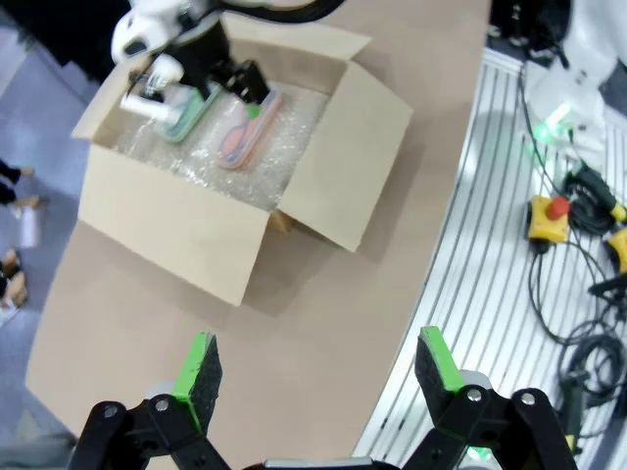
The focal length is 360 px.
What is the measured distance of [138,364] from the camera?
48.7 centimetres

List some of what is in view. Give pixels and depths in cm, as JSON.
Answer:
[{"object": "emergency-stop box", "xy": [549, 215], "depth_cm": 55.7}]

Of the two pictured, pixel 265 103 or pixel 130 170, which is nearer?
pixel 130 170

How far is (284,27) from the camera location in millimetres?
540

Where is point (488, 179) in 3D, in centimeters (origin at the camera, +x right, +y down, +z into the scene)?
(36.0, -12.5, 66.1)

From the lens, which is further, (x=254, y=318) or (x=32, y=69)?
(x=32, y=69)

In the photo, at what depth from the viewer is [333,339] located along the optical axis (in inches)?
18.64

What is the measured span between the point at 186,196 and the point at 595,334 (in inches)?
31.39

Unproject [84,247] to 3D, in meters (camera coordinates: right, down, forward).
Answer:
(-0.411, 0.012, 0.548)

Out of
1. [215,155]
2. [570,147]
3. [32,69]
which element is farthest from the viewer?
[32,69]

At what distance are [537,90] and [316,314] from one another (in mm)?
698

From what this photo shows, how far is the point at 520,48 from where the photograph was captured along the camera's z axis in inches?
61.09

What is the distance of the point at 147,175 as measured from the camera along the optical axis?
18.07 inches

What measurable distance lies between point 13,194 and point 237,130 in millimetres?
1997

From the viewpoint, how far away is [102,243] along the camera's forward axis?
0.545 meters

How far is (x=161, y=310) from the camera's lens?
50.6 centimetres

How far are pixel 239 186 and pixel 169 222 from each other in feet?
0.403

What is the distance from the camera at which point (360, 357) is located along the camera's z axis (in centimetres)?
46.3
